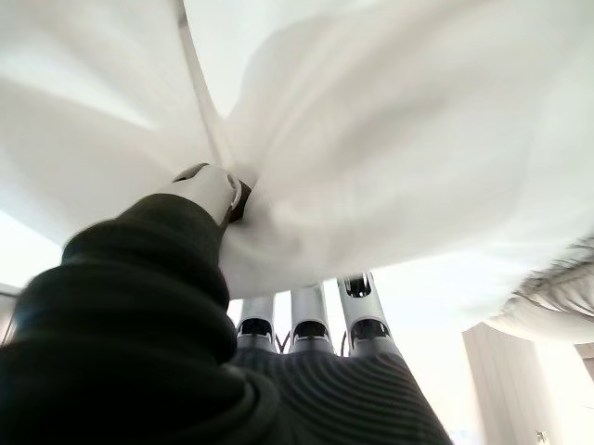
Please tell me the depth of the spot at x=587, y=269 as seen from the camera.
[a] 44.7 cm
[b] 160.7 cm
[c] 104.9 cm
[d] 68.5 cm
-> [d] 68.5 cm
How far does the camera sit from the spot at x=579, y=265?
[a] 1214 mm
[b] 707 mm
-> [b] 707 mm
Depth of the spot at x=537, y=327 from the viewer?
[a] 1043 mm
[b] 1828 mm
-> [a] 1043 mm
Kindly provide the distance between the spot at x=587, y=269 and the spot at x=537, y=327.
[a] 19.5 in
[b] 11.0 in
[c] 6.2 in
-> [a] 19.5 in
